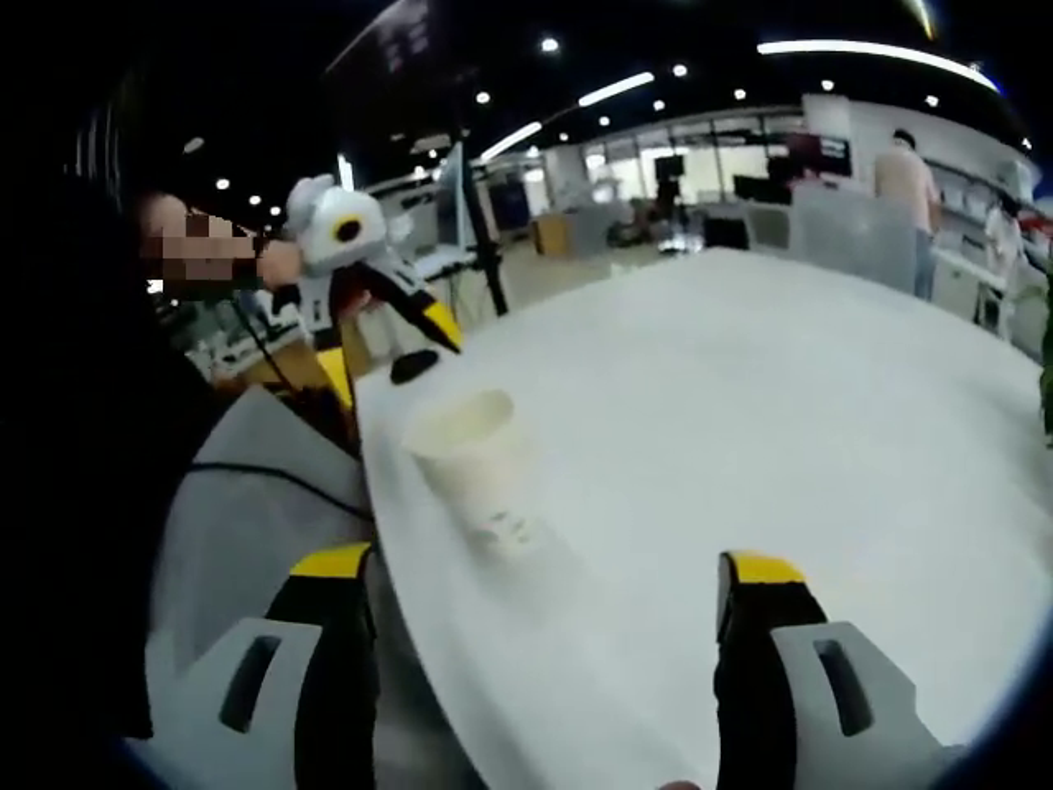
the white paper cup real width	6.4 cm
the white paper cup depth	19.1 cm
